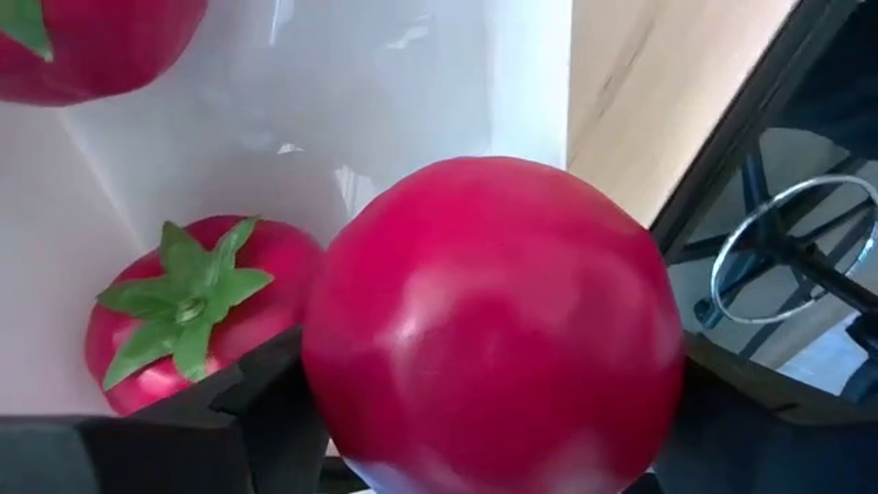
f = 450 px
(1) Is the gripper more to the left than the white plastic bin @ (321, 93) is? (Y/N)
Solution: N
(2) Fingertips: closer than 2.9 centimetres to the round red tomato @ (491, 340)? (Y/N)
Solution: N
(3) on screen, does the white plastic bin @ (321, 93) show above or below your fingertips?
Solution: above
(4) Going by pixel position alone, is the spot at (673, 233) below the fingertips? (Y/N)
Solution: N
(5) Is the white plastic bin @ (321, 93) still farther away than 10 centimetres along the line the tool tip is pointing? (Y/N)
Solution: N
